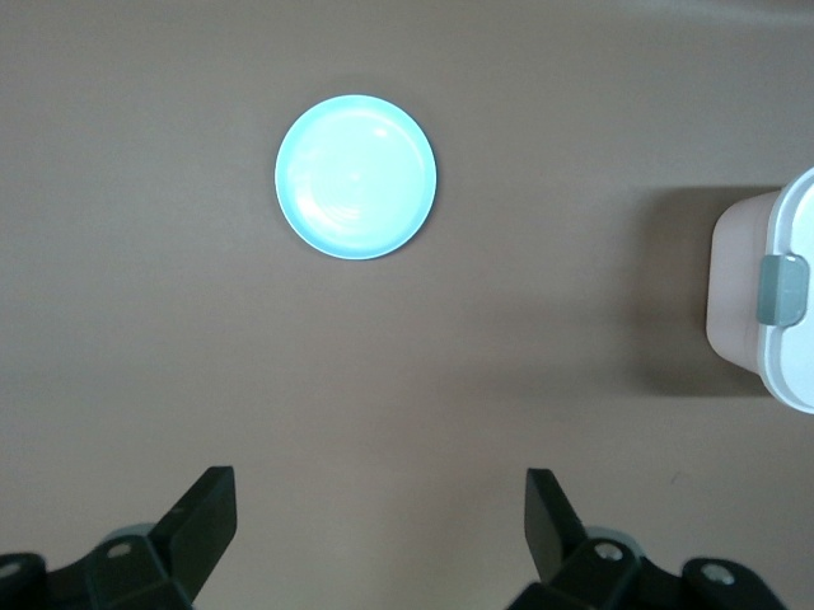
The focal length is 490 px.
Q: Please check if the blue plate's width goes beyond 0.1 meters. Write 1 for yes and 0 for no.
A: 1
